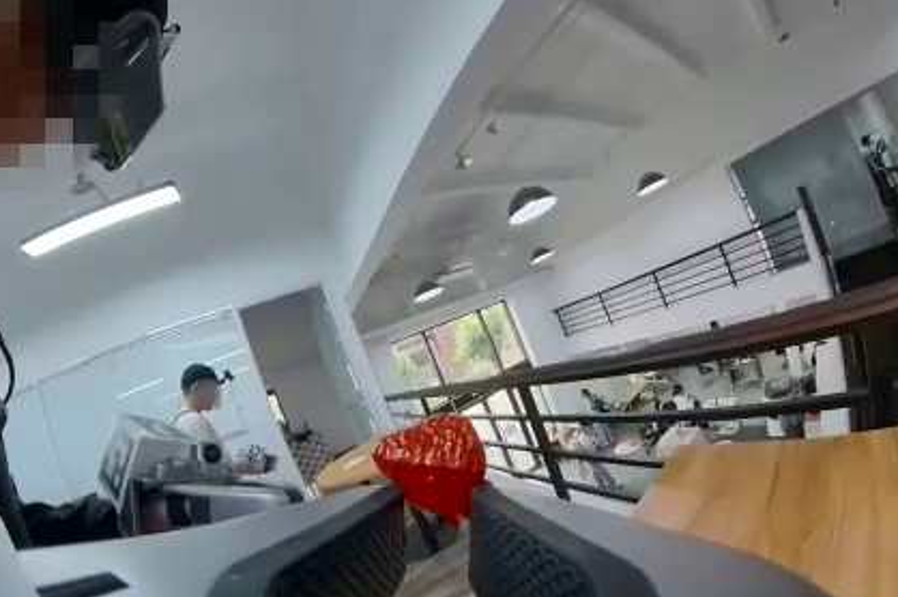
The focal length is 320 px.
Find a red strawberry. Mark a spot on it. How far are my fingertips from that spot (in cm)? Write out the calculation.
Where the fingertips would meet: at (419, 500), depth: about 10.7 cm
Red strawberry: at (432, 460), depth: about 10.3 cm
Forward = object depth - fingertip depth = 10.3 - 10.7 = -0.4 cm
Right of the fingertips: about 0.5 cm
Down from the fingertips: about -1.6 cm
Total distance = sqrt(forward^2 + right^2 + down^2) = sqrt((-0.4)^2 + 0.5^2 + (-1.6)^2) = 1.7 cm
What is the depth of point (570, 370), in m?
0.957
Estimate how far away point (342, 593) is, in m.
0.069
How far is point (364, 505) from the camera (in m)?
0.085
